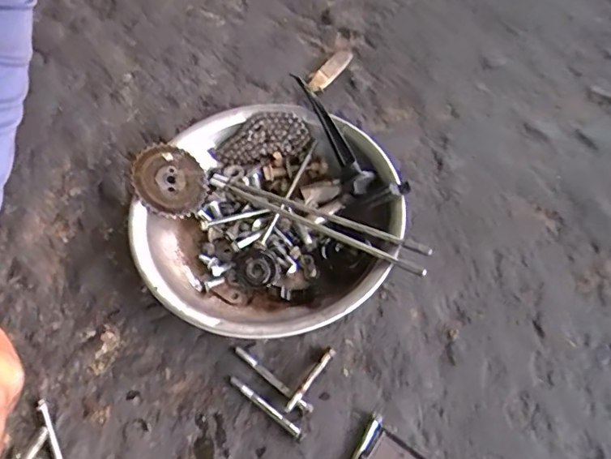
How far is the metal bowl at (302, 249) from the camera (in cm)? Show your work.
Opposite edges: (130, 247), (428, 249)
True size ≈ 24.1 cm
Apparent size = √((428 - 130)² + (249 - 247)²) = 298 px
Focal length ≈ 490 px
Distance from the camera = focal length × true size / apparent size = 490 × 24.1 / 298 = 39.6 cm
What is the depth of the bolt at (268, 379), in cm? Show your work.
Opposite edges: (233, 348), (311, 412)
True size ≈ 7.1 cm
Apparent size = √((311 - 233)² + (412 - 348)²) = 101 px
Distance from the camera = focal length × true size / apparent size = 490 × 7.1 / 101 = 34.4 cm
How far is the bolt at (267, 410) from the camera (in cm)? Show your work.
Opposite edges: (230, 376), (302, 438)
True size ≈ 6.4 cm
Apparent size = √((302 - 230)² + (438 - 376)²) = 95 px
Distance from the camera = focal length × true size / apparent size = 490 × 6.4 / 95 = 33.0 cm
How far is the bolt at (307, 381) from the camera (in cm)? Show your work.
Opposite edges: (332, 348), (285, 412)
True size ≈ 5.5 cm
Apparent size = √((332 - 285)² + (412 - 348)²) = 79 px
Distance from the camera = focal length × true size / apparent size = 490 × 5.5 / 79 = 34.1 cm
